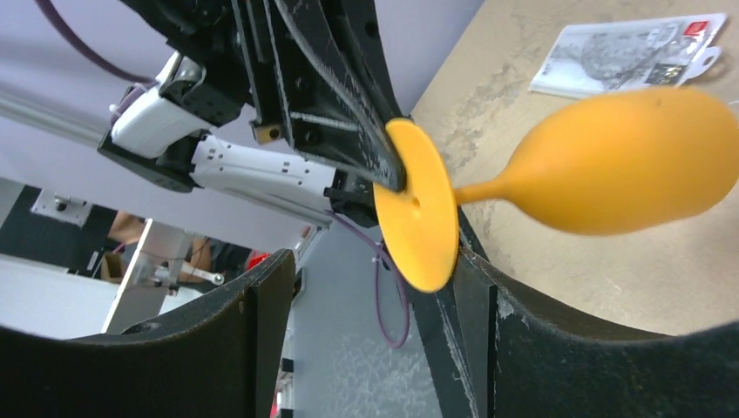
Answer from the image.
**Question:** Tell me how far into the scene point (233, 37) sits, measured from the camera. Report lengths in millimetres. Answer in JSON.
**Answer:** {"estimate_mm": 265}

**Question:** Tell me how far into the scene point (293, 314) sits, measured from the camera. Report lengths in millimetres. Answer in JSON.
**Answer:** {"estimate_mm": 927}

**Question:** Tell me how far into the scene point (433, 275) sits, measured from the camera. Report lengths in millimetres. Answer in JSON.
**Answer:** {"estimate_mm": 156}

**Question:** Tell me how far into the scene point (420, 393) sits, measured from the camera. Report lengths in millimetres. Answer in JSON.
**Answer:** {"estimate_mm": 449}

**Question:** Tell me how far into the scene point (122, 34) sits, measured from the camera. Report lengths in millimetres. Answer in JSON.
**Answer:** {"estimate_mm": 609}

